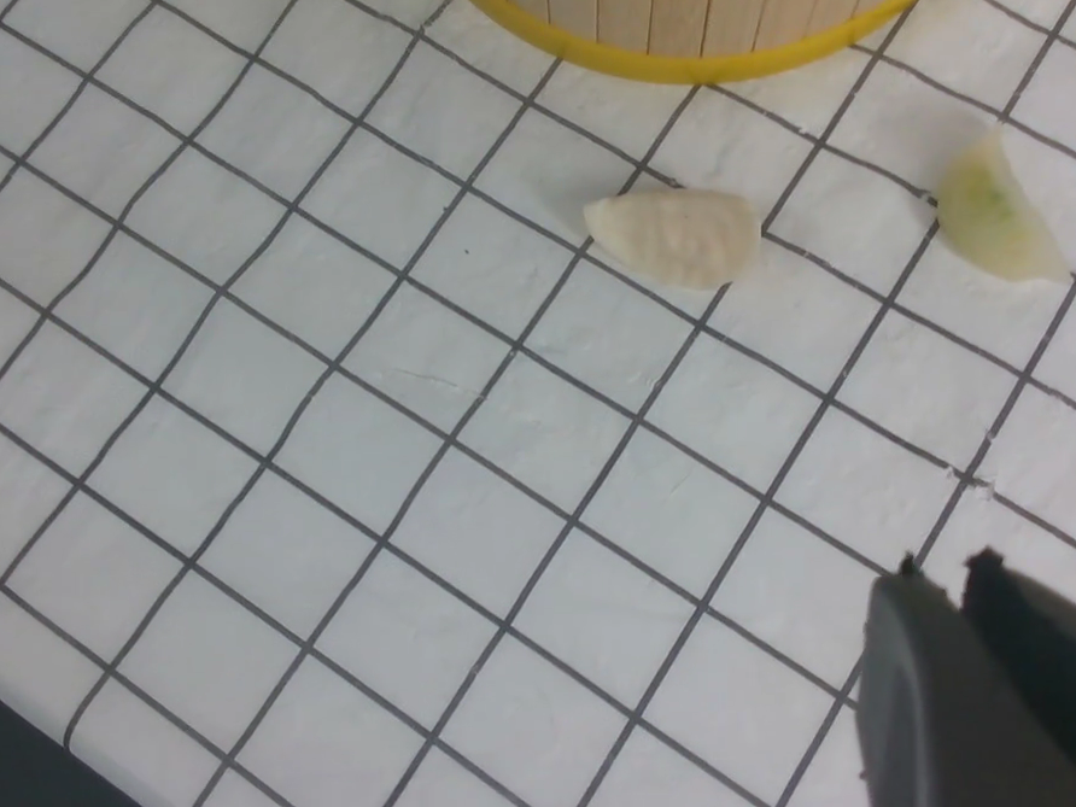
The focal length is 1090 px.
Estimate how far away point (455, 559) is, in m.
0.353
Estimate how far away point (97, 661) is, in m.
0.354
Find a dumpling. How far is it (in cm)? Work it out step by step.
Position in the image: (677, 235)
Opposite edges: (594, 238), (760, 238)
Size in the image = 760 - 594 = 166 px
Real size ≈ 5.7 cm
Depth = focal length · real size / size in the image = 1090 · 5.7 / 166 = 37.4 cm
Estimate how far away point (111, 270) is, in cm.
39.4
